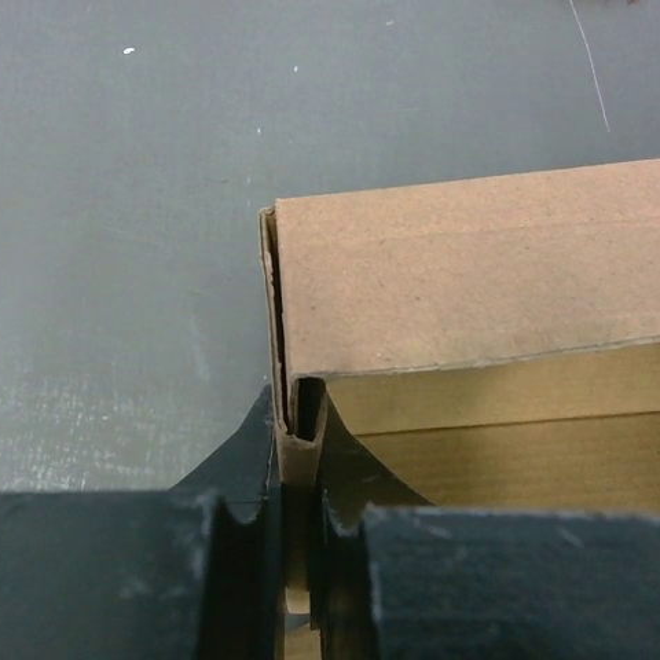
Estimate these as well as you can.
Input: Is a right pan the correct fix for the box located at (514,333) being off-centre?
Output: Yes
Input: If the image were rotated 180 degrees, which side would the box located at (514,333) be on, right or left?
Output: Left
